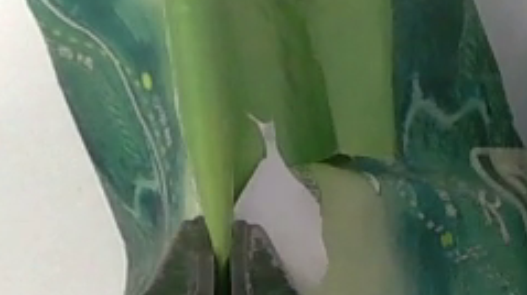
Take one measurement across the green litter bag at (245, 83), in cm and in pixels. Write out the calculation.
True size ~ 11.7 cm
Opposite edges: (82, 137), (474, 10)
Apparent size = sqrt((474 - 82)**2 + (137 - 10)**2) = 412 px
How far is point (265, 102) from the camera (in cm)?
16.6
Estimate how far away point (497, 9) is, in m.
0.323
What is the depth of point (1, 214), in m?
0.369
